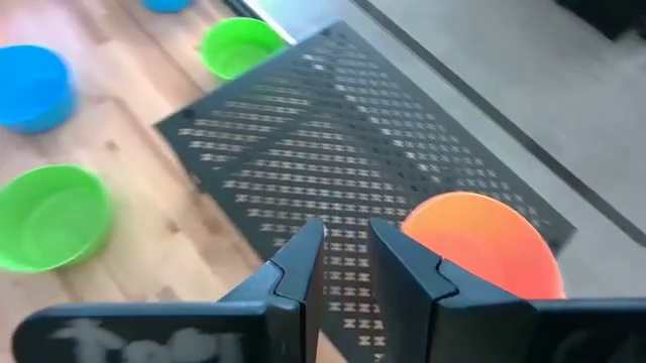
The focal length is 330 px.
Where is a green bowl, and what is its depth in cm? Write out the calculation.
Position in the image: (55, 200)
Edge pixels: (56, 165), (56, 267)
Size in pixels = 267 − 165 = 102 px
True size ≈ 11.6 cm
Distance = focal length × true size ÷ size in pixels = 330 × 11.6 ÷ 102 = 37.5 cm
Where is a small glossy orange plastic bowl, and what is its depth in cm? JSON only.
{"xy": [467, 227], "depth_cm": 24.7}
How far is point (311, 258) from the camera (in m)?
0.075
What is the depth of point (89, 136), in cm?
43.4
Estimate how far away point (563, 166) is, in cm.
157.9
